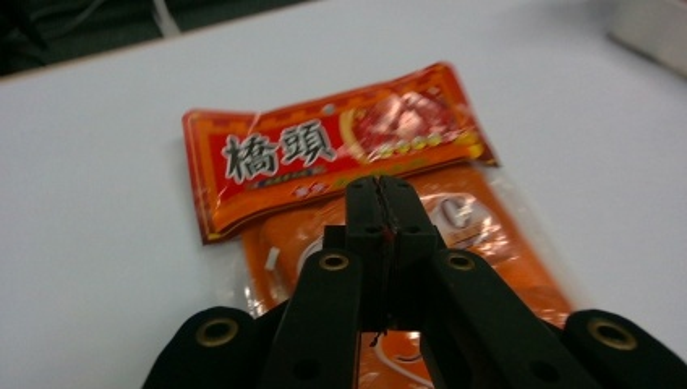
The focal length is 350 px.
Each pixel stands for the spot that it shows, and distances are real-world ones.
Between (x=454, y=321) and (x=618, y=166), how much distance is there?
255 mm

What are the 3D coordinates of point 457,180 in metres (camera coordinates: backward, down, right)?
(-0.199, -0.008, 0.064)

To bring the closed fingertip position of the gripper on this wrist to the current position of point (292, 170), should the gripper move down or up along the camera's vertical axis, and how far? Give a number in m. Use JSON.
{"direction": "up", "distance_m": 0.022}

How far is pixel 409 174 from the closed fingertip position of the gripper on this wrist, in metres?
0.097

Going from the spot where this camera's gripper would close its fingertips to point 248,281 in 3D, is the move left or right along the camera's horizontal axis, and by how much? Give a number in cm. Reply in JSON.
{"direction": "left", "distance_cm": 5.8}

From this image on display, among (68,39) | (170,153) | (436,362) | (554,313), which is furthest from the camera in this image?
(68,39)

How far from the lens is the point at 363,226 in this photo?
78mm

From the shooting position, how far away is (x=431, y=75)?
0.813 ft

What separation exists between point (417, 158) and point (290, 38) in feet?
0.588

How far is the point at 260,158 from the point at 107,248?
0.095 meters

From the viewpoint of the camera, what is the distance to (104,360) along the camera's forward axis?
153mm

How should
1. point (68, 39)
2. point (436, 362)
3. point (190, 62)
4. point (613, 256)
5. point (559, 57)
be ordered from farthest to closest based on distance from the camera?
1. point (68, 39)
2. point (559, 57)
3. point (190, 62)
4. point (613, 256)
5. point (436, 362)

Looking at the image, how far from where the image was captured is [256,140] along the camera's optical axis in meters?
0.222

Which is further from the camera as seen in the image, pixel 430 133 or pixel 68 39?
pixel 68 39

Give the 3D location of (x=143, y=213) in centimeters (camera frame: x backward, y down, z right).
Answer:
(-19.9, 1.0, -11.4)

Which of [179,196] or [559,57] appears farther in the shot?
[559,57]

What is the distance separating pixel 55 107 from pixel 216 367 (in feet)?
0.931

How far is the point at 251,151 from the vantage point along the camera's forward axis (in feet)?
0.715

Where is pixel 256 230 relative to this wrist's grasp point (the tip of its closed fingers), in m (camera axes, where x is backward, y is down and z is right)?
(-0.068, 0.011, -0.054)

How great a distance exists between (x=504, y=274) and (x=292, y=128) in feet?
0.492

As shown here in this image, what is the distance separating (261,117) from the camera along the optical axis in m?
0.232

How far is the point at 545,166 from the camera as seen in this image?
238mm

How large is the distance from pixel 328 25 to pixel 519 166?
0.218 meters

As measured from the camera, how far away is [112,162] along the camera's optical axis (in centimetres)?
21.9

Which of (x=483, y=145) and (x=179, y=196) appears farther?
(x=483, y=145)

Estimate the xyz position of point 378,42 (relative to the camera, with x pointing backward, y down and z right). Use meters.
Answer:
(-0.319, -0.138, 0.031)

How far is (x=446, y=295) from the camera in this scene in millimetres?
62
